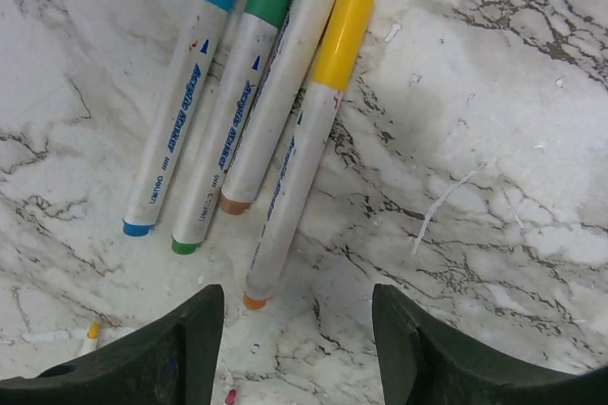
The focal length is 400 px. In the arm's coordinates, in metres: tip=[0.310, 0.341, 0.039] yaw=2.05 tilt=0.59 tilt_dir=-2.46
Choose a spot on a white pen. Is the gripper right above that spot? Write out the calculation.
White pen: at (202, 31)
Spot straight below the gripper: (306, 270)
Error right in the image ≈ -0.033 m
Error up in the image ≈ 0.089 m
Image right, in the arm's axes = (cos(yaw), sin(yaw)) = (cos(2.05), sin(2.05)) = (-0.461, 0.887)
Image up, in the arm's axes = (-sin(yaw), cos(yaw)) = (-0.887, -0.461)
Move = error right × image right + error up × image up = -0.033 × (-0.461, 0.887) + 0.089 × (-0.887, -0.461) = (-0.064, -0.070) m
Goal = tip + move = (0.310, 0.341) + (-0.064, -0.070) = (0.246, 0.271) m
Distance to move = √((-0.064)² + (-0.070)²) = 0.095 m
Lined up (within 0.02 m)? 0.095 ≥ 0.02, so no
